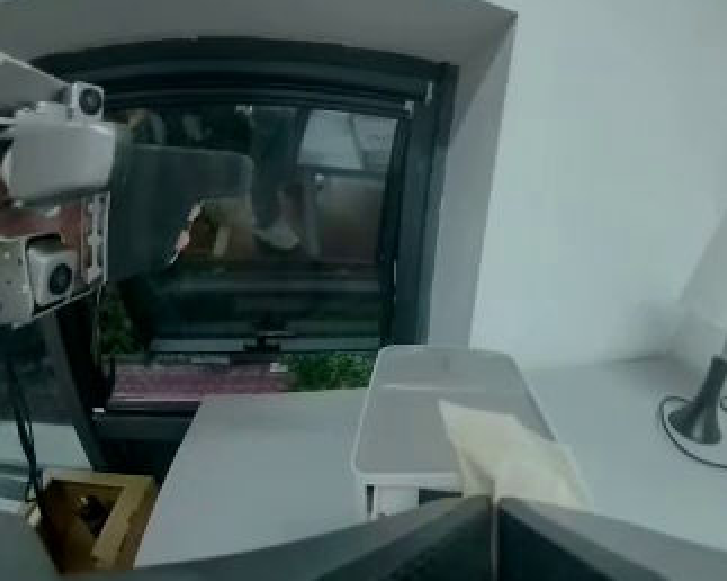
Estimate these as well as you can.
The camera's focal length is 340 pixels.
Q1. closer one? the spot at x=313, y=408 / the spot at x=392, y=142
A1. the spot at x=313, y=408

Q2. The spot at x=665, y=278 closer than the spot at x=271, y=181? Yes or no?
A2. yes

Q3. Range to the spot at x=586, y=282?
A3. approx. 546 mm

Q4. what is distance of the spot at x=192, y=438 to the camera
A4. approx. 432 mm

